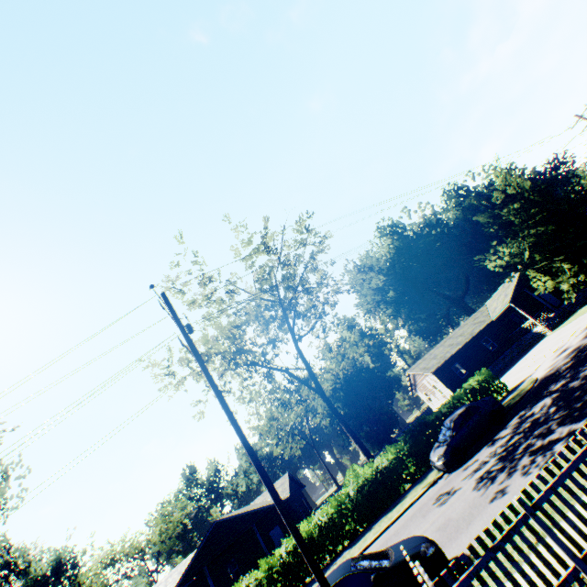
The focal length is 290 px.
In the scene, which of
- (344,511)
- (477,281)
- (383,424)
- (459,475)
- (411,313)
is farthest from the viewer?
(411,313)

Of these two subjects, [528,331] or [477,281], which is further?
[477,281]

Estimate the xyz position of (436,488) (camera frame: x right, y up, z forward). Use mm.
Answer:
(6959, -9510, 14320)

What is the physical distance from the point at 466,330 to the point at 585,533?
121 feet

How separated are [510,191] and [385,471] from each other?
17695 millimetres

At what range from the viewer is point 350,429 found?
2323 centimetres

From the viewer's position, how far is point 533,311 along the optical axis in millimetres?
35531

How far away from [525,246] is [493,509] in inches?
322

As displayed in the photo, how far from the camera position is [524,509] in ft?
16.1

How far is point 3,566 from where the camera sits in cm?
5778

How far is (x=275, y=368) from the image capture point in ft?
88.7

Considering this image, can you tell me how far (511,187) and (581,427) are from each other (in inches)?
299

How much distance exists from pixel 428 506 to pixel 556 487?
9.97m

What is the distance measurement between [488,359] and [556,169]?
63.8m

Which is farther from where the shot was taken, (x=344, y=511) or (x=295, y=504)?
(x=295, y=504)

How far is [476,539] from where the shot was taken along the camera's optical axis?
4895mm

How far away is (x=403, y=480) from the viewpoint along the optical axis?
18.6m

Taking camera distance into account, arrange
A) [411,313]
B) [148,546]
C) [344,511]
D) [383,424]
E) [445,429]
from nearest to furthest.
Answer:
[445,429]
[344,511]
[383,424]
[411,313]
[148,546]

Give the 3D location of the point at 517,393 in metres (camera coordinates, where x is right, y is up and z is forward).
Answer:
(13.44, -6.02, 17.59)

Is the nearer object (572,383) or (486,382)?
(572,383)

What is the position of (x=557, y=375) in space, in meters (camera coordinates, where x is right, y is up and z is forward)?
(13.55, -4.22, 15.08)

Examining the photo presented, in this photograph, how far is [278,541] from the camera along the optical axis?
2884 cm

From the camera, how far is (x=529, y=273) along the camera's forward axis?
9156 mm
